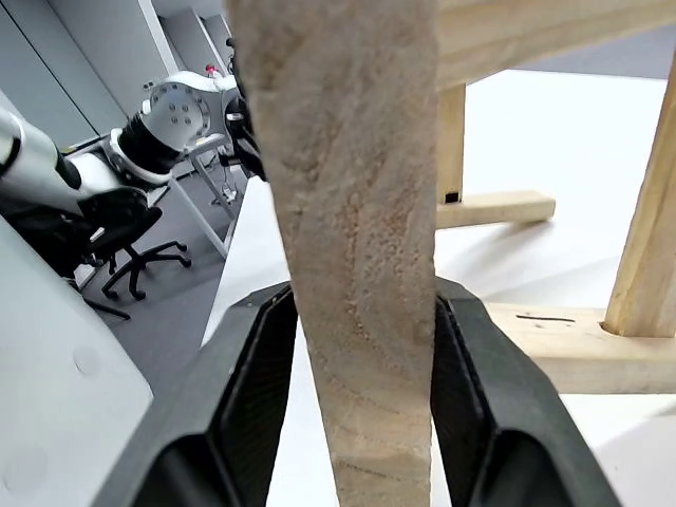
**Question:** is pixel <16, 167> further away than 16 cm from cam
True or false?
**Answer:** true

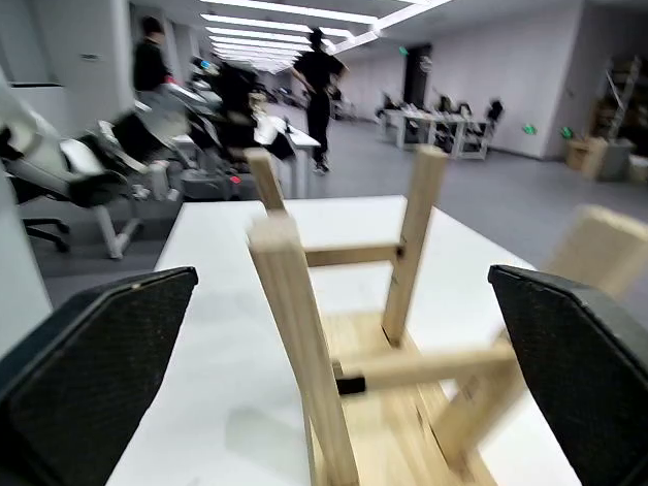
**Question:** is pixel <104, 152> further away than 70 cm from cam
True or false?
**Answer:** false

